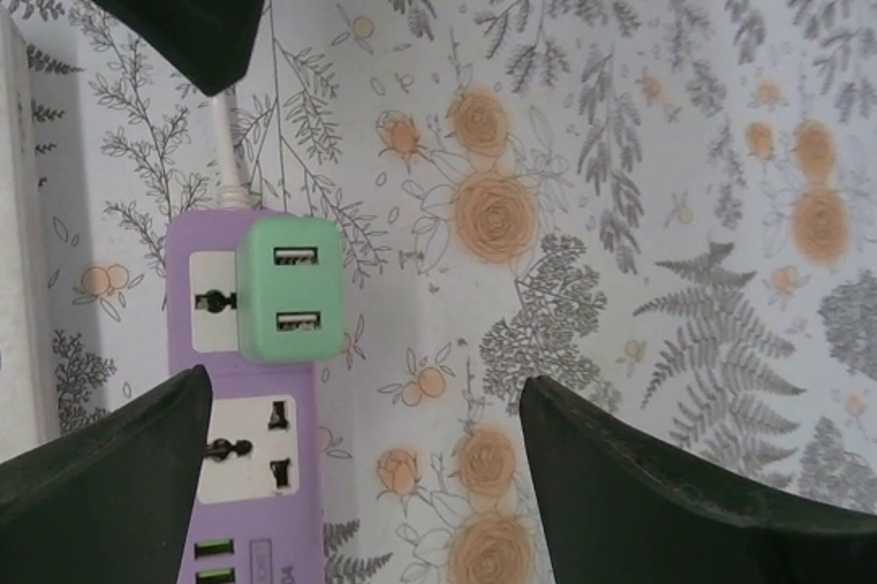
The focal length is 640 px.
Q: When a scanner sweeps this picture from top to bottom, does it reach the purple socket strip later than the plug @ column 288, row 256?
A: yes
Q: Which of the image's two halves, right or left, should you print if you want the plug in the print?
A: left
